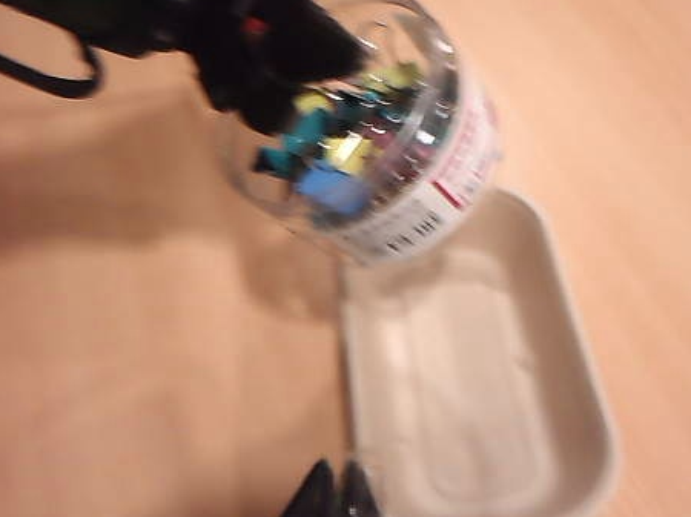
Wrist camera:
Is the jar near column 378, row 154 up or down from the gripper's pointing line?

Down.

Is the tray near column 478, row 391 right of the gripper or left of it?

Right.

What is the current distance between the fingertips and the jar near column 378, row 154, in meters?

0.179 meters.

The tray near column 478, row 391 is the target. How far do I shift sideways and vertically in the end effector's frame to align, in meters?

Right 0.049 meters, down 0.197 meters.

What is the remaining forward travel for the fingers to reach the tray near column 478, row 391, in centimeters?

20.3 centimeters.

